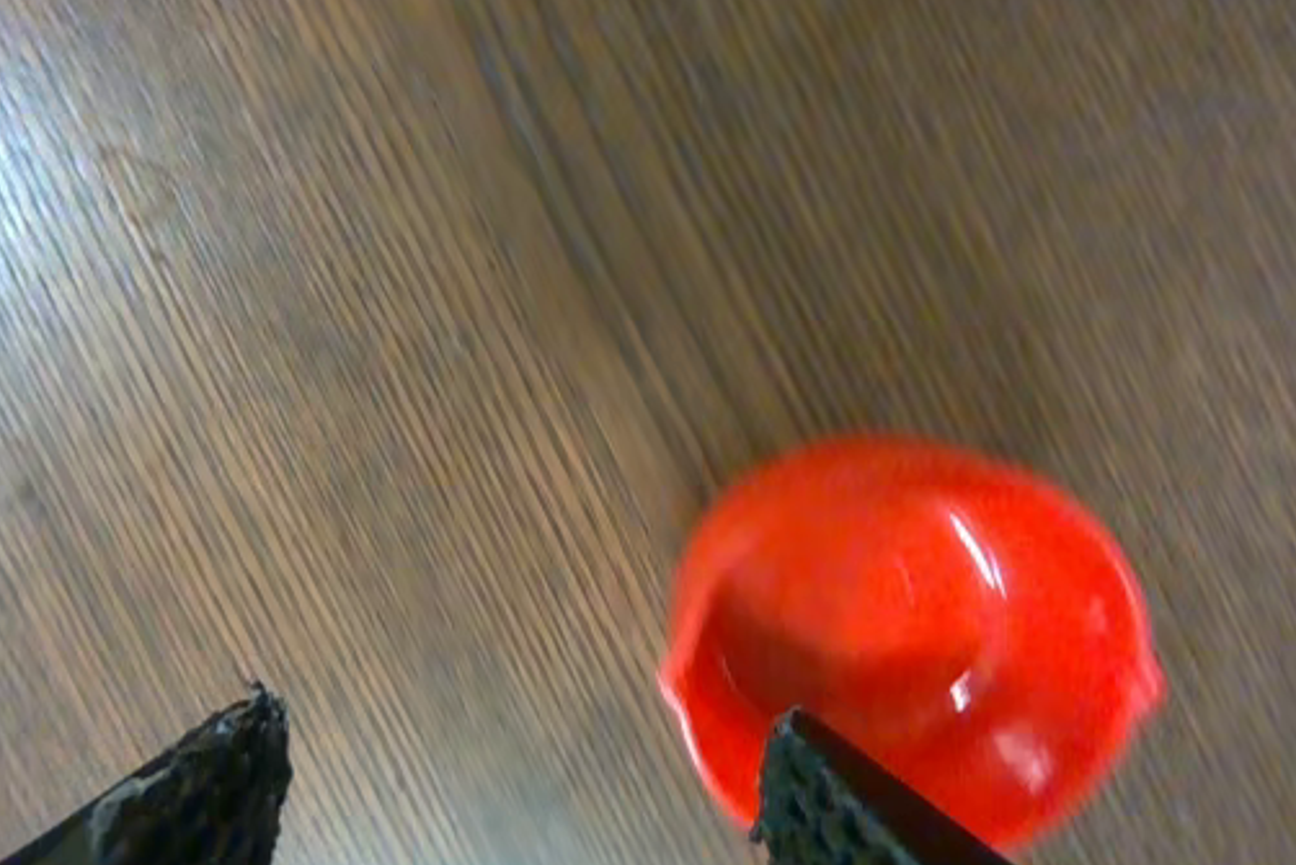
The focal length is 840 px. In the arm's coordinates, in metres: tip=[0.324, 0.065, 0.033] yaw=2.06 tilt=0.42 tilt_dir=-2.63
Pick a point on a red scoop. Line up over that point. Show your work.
Red scoop: pixel (907, 592)
Going straight down, the gripper lands at: (535, 651)
Offset right in the image: about 0.059 m
Offset up in the image: about 0.011 m
Image right, in the arm's axes = (cos(yaw), sin(yaw)) = (cos(2.06), sin(2.06)) = (-0.470, 0.883)
Image up, in the arm's axes = (-sin(yaw), cos(yaw)) = (-0.883, -0.470)
Move = offset right * image right + offset up * image up = 0.059 * (-0.470, 0.883) + 0.011 * (-0.883, -0.470) = (-0.037, 0.047) m
New position = tip + move = (0.324, 0.065) + (-0.037, 0.047) = (0.287, 0.112) m
Length of the move = sqrt((-0.037)^2 + 0.047^2) = 0.060 m
Already lined up (within 0.02 m)? 0.060 >= 0.02, so no
